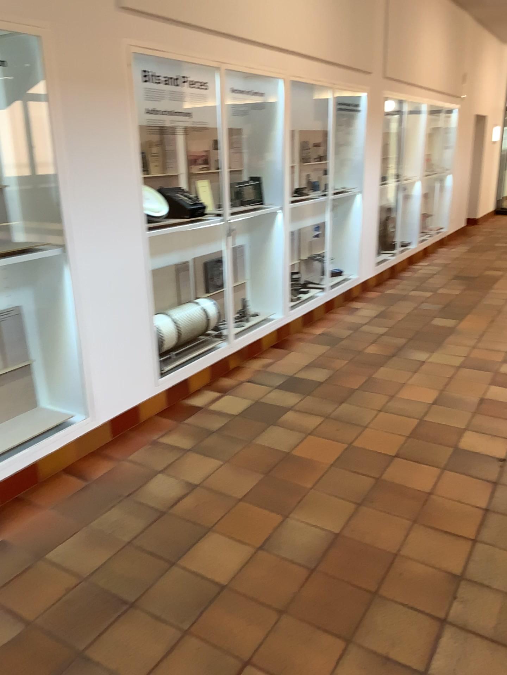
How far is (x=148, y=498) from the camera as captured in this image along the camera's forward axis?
107 inches

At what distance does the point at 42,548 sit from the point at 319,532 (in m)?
1.19

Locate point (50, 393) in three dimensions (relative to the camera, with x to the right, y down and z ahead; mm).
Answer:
(-1189, 370, 3301)

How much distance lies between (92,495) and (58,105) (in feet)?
6.21

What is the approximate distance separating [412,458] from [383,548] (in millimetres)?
754

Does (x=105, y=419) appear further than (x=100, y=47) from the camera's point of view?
Yes

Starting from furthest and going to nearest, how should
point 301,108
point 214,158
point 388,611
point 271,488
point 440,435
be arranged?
1. point 301,108
2. point 214,158
3. point 440,435
4. point 271,488
5. point 388,611

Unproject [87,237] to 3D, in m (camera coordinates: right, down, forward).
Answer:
(-0.87, -0.49, 2.96)

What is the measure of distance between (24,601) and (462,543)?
175 centimetres

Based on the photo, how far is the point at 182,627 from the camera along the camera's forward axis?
1.97 meters

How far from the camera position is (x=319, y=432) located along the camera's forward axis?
3.30 metres

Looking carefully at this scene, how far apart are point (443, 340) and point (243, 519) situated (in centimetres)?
289

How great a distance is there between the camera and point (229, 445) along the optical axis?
126 inches

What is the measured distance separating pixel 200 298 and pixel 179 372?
76 cm

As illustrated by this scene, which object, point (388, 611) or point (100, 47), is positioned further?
point (100, 47)

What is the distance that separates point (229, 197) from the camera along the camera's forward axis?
14.7 feet

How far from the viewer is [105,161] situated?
9.84 ft

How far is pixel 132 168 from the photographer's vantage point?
3.16 meters

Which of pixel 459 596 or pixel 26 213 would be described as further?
pixel 26 213

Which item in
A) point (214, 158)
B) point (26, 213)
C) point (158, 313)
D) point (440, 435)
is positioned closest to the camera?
point (26, 213)

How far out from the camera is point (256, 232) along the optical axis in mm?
4910

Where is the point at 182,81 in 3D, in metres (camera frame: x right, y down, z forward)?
(-0.50, -1.78, 4.01)

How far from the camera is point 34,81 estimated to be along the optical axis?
2.74m
